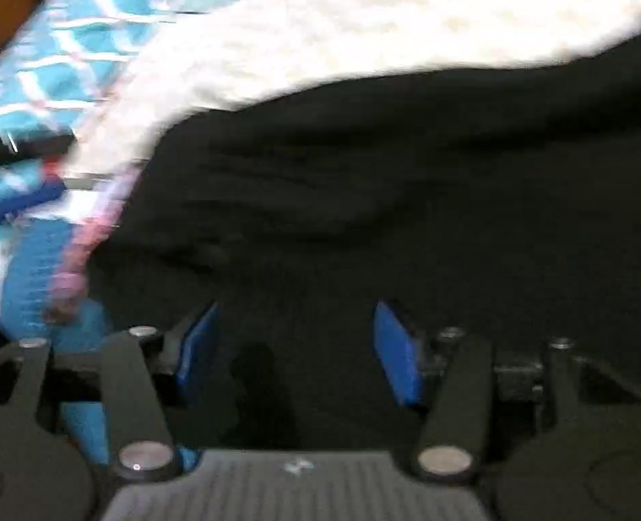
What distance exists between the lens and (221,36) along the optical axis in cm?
48.4

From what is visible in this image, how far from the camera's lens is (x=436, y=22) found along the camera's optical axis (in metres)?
0.296

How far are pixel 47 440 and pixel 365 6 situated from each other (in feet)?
1.232

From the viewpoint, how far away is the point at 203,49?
19.93 inches

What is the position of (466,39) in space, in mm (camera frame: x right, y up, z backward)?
(89, 130, -274)

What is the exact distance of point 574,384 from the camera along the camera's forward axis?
77mm

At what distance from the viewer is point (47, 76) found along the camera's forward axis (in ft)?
2.060

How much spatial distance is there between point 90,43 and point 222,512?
773mm

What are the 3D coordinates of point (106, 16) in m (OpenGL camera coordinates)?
(-0.332, 0.371, -0.669)

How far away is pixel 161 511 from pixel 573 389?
0.063 metres

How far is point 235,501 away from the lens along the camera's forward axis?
0.173 feet

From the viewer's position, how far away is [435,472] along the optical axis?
0.190 feet

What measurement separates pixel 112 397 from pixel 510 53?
26.2 centimetres

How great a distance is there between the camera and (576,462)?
56 millimetres

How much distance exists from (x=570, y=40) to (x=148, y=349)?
250 mm

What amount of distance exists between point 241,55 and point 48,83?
1.273 ft

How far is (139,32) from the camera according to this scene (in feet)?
2.254

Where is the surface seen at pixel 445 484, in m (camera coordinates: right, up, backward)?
(0.015, -0.028, -0.057)
